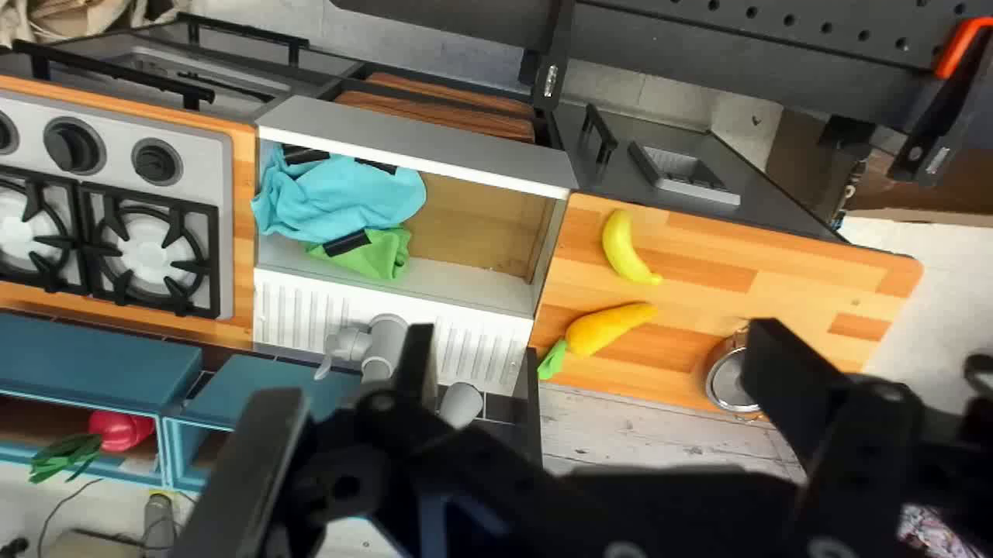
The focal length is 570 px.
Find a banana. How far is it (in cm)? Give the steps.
Position in the image: (622, 249)
Edge pixels: (609, 215), (641, 284)
Apparent size = √((641 − 609)² + (284 − 215)²) = 76 px
Physical size ≈ 8.9 cm
Distance = focal length × physical size ÷ apparent size = 570 × 8.9 ÷ 76 = 66.8 cm
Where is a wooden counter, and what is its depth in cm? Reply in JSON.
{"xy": [807, 286], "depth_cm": 65.1}
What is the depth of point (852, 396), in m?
0.120
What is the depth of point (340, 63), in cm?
103.6
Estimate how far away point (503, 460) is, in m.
0.090
